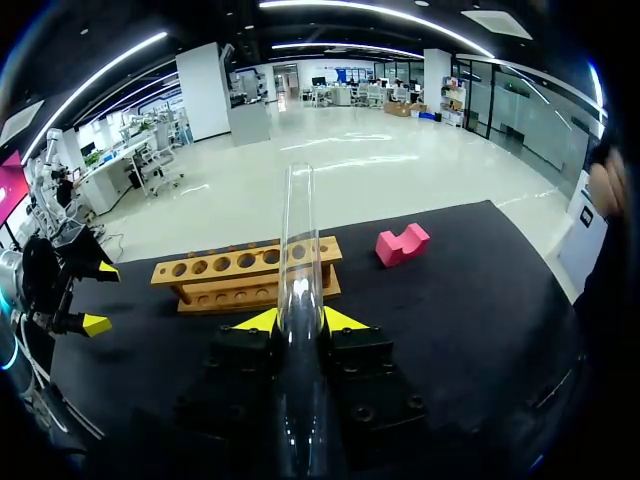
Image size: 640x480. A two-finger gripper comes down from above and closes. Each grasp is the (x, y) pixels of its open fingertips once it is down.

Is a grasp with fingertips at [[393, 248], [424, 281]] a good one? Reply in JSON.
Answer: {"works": false, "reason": "finger_hits_object"}

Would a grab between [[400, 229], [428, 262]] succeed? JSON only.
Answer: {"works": true}

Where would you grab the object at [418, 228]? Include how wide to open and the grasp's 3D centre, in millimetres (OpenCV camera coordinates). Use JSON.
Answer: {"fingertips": [[396, 233], [420, 261]], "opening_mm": 72, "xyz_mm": [167, 23, 325]}

